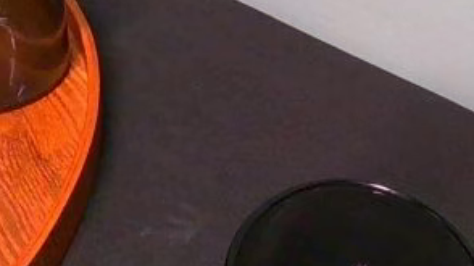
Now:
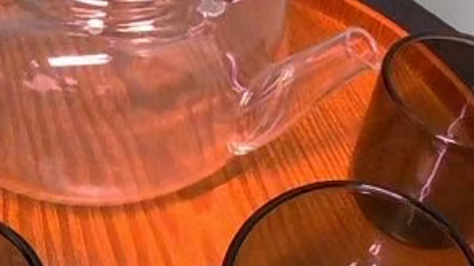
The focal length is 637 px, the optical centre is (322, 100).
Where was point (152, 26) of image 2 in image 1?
out of view
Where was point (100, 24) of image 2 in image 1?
out of view
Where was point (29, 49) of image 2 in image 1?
out of view
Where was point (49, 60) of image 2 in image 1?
out of view
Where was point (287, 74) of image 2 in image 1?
out of view
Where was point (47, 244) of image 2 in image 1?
out of view
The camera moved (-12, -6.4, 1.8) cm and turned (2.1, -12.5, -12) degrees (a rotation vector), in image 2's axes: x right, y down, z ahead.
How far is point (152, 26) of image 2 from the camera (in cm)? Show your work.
Same point in image 1: out of view, so can't triangulate
Depth ≈ 20.3 cm
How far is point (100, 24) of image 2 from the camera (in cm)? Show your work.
Same point in image 1: out of view, so can't triangulate
Depth ≈ 19.9 cm
